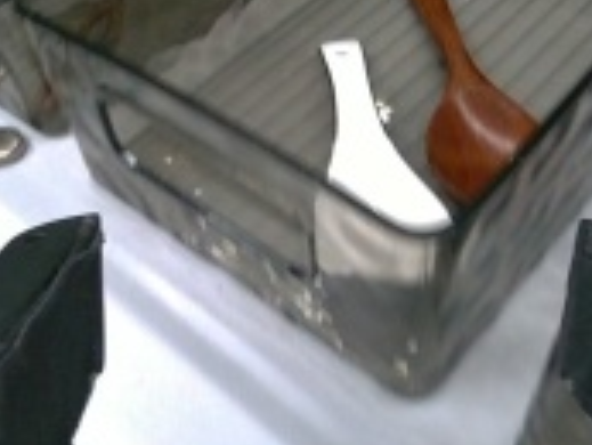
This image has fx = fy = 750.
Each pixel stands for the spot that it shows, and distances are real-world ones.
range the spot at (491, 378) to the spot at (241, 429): 2.8 in
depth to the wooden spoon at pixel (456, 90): 10.4 in
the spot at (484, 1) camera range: 12.7 in
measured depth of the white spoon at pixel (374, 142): 10.0 in
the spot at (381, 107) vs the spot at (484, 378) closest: the spot at (484, 378)
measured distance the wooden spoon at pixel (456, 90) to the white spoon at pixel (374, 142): 1.4 in
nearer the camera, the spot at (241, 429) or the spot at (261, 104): the spot at (241, 429)
